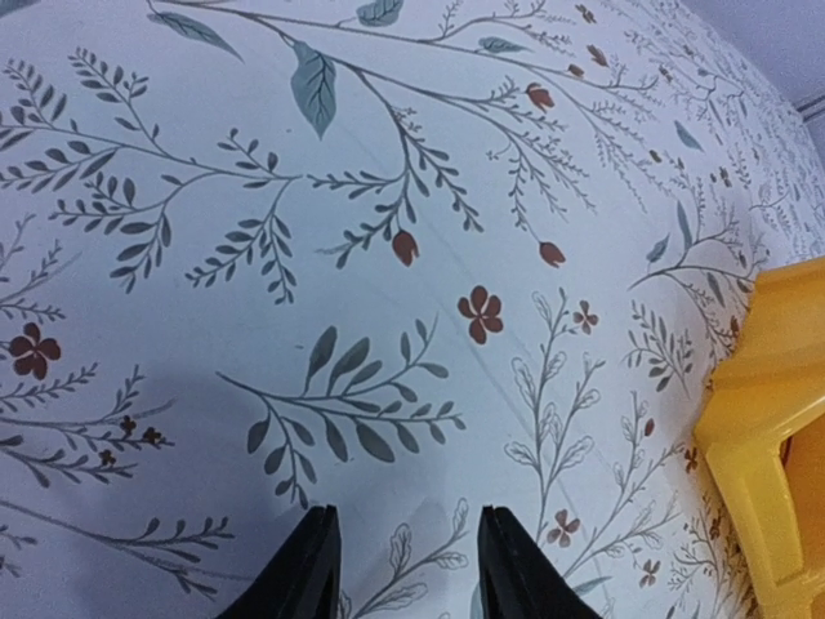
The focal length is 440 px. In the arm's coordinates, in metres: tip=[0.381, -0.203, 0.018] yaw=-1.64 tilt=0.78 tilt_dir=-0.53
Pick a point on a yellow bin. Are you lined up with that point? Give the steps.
Yellow bin: at (766, 402)
Spot straight below the gripper: (384, 510)
Offset right in the picture ≈ 0.146 m
Offset up in the picture ≈ 0.020 m
Picture right, in the arm's axes = (cos(yaw), sin(yaw)) = (cos(-1.64), sin(-1.64)) = (-0.069, -0.998)
Picture up, in the arm's axes = (-sin(yaw), cos(yaw)) = (0.998, -0.069)
Move = offset right × picture right + offset up × picture up = 0.146 × (-0.069, -0.998) + 0.020 × (0.998, -0.069) = (0.010, -0.147) m
New position = tip + move = (0.381, -0.203) + (0.010, -0.147) = (0.391, -0.350) m
Distance to move = √(0.010² + (-0.147)²) = 0.147 m
Lined up (within 0.02 m)? 0.147 ≥ 0.02, so no
